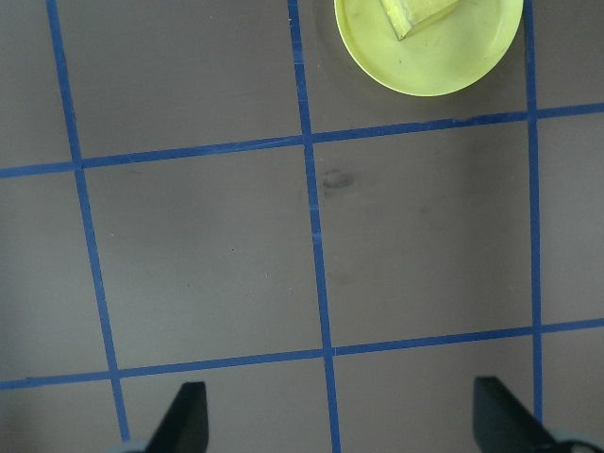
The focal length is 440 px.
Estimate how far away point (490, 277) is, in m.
0.488
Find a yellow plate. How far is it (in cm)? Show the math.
Pixel: (447, 56)
Opposite edges: (346, 48), (508, 48)
Apparent span = 508 - 346 = 162 px
Physical span: about 16.1 cm
Depth = focal length * physical span / apparent span = 440 * 16.1 / 162 = 43.7 cm
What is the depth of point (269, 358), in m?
0.500
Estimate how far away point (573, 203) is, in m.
0.475
